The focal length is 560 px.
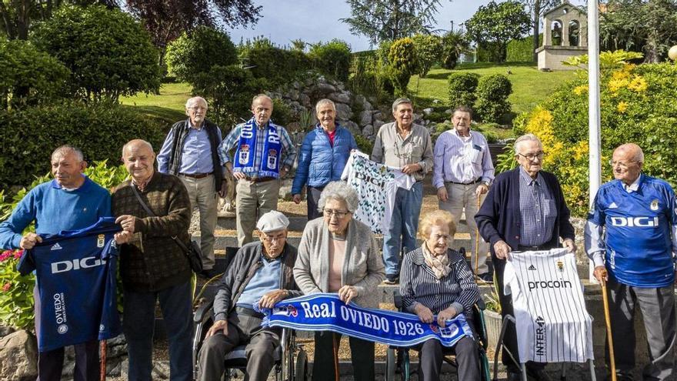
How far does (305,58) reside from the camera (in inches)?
666

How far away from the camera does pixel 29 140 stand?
24.4ft

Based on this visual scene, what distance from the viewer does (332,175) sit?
5.89m

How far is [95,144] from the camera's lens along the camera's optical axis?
8.04 m

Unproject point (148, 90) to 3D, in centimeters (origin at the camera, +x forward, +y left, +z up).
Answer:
(1055, 357, 188)

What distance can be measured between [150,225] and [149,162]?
49 centimetres

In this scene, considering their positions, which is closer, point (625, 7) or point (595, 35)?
point (595, 35)

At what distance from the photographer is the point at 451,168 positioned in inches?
239

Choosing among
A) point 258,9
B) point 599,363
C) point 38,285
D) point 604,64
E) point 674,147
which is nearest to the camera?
point 38,285

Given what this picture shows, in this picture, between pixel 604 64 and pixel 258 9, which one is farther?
pixel 258 9

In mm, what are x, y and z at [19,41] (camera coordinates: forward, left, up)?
(8742, 4978, 2330)

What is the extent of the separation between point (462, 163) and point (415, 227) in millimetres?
874

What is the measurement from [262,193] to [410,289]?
7.51 feet

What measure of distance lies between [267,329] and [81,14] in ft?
27.3

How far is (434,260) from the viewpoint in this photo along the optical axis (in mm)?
4227

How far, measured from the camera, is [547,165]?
7.35 m

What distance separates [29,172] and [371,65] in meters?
14.0

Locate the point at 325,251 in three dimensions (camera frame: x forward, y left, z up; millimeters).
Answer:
(4180, 95, -454)

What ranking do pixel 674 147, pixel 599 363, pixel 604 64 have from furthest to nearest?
pixel 604 64, pixel 674 147, pixel 599 363

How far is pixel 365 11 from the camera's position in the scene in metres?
38.0

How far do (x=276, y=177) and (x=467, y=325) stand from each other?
2.77 m

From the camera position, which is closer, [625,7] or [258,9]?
[258,9]

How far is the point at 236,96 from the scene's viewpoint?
12.1 m
